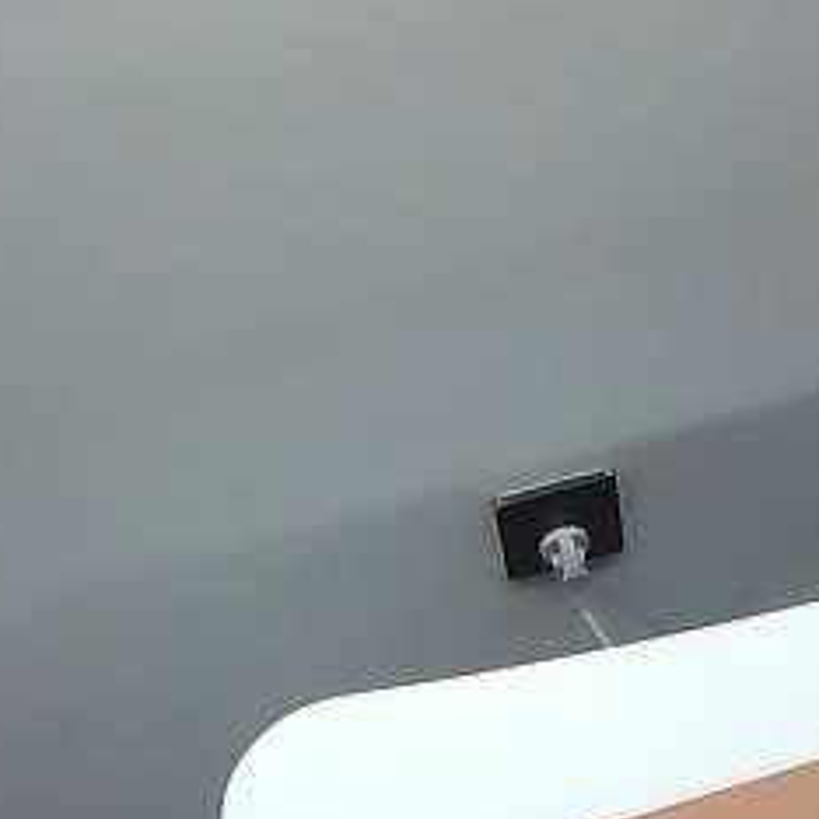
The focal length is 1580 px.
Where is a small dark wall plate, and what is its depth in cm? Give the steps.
Position in the image: (586, 498)
Edge pixels: (498, 539), (618, 512)
Size in the image = √((618 − 498)² + (539 − 512)²) = 123 px
True size ≈ 8.6 cm
Distance from the camera = focal length × true size ÷ size in the image = 1580 × 8.6 ÷ 123 = 110.5 cm
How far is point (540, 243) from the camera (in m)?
0.95
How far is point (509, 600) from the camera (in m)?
1.16
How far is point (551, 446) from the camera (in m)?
1.06
